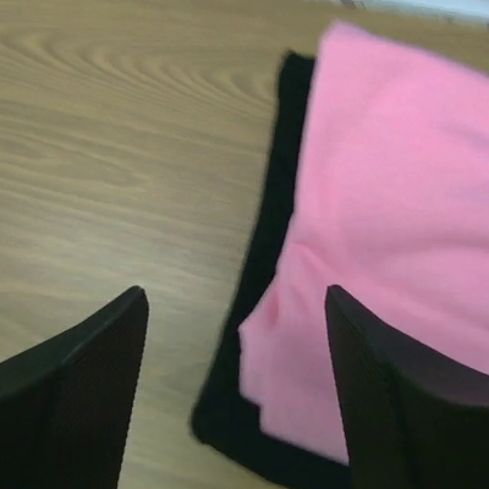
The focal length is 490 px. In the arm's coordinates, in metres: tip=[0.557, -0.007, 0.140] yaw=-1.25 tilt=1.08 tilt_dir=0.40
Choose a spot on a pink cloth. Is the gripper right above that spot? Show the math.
Pink cloth: pixel (471, 207)
Where the gripper would land: (266, 309)
Gap right in the image ≈ 0.089 m
Gap up in the image ≈ 0.040 m
Image right, in the arm's axes = (cos(yaw), sin(yaw)) = (cos(-1.25), sin(-1.25)) = (0.315, -0.949)
Image up, in the arm's axes = (-sin(yaw), cos(yaw)) = (0.949, 0.315)
Move = gap right * image right + gap up * image up = 0.089 * (0.315, -0.949) + 0.040 * (0.949, 0.315) = (0.066, -0.072) m
Goal = tip + move = (0.557, -0.007) + (0.066, -0.072) = (0.623, -0.079) m
Length of the move = sqrt(0.066^2 + (-0.072)^2) = 0.098 m
Lined up (within 0.02 m)? 0.098 >= 0.02, so no
